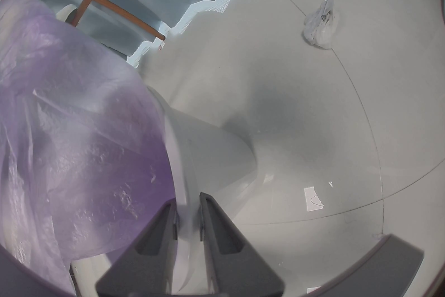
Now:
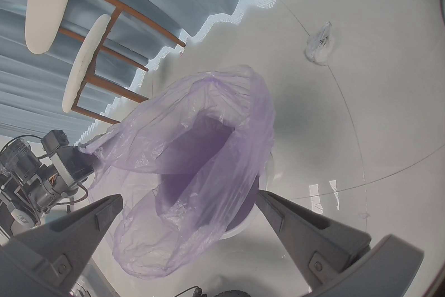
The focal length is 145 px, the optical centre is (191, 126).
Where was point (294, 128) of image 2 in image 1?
[293, 130]
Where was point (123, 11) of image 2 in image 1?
[93, 1]
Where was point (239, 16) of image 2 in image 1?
[223, 3]
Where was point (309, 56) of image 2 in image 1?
[309, 37]
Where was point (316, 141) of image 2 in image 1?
[323, 146]
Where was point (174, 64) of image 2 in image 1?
[153, 60]
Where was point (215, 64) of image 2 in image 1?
[195, 55]
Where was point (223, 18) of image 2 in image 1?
[207, 6]
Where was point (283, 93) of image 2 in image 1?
[278, 85]
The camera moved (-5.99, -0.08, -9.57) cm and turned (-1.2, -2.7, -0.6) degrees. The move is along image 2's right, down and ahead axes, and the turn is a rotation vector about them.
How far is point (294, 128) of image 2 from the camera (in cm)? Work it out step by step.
Match in image 1: (293, 130)
Lens distortion: too large to triangulate
Depth ~ 35.4 cm
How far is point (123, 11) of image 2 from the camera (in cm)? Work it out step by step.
Match in image 1: (93, 1)
Lens distortion: too large to triangulate
Depth ~ 48.2 cm
